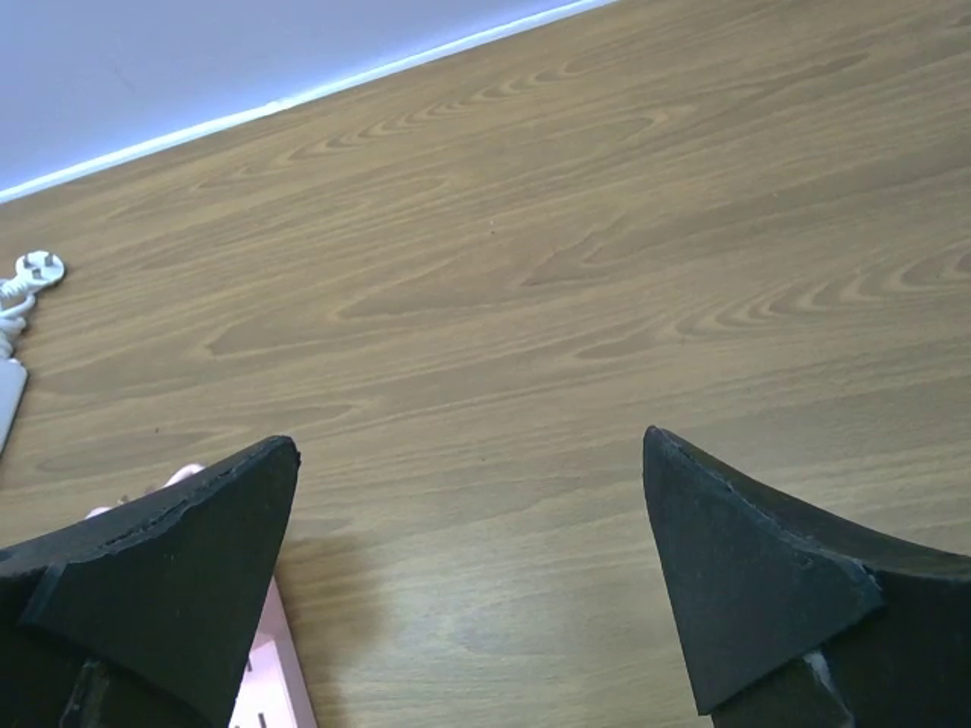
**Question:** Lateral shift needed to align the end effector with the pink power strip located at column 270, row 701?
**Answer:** It comes to 10.1 cm to the left.

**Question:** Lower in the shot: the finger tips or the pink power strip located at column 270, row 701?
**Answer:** The pink power strip located at column 270, row 701 is lower in the shot.

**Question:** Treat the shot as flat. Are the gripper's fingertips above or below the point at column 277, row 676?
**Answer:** In the shot, the gripper's fingertips are above the point at column 277, row 676.

